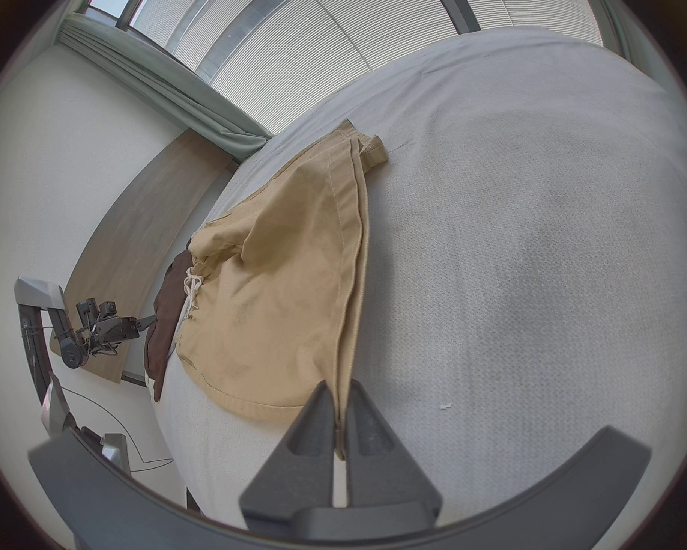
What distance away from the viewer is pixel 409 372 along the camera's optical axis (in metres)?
0.087

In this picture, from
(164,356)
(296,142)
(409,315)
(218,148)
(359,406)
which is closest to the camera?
(359,406)

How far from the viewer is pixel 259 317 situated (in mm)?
161

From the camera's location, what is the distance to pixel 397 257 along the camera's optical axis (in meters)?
0.122

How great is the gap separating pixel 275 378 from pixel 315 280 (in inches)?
2.95

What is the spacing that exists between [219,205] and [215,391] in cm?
86.1

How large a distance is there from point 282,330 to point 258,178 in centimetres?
53.8

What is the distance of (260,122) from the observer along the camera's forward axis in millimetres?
1001

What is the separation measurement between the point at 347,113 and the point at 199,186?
1.076m

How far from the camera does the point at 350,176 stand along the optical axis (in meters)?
0.121

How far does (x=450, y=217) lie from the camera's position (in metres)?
0.110

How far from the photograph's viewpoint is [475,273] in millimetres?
89

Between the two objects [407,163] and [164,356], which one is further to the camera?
[164,356]

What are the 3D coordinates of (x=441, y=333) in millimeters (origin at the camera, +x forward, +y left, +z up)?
(87, -48, -28)

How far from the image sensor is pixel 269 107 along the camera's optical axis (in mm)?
922

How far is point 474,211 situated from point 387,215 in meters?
0.063

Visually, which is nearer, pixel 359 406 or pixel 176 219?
pixel 359 406

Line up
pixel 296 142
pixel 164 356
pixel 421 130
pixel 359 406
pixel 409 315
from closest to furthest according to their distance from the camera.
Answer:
pixel 359 406, pixel 409 315, pixel 421 130, pixel 164 356, pixel 296 142

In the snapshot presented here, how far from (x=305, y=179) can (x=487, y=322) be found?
15.2cm

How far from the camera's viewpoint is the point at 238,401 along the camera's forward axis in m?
0.128

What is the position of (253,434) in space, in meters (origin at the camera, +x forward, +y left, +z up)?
(0.120, 0.072, -0.129)

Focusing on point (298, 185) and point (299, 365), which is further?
point (298, 185)

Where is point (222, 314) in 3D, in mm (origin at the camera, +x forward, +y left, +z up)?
(188, 132, -43)
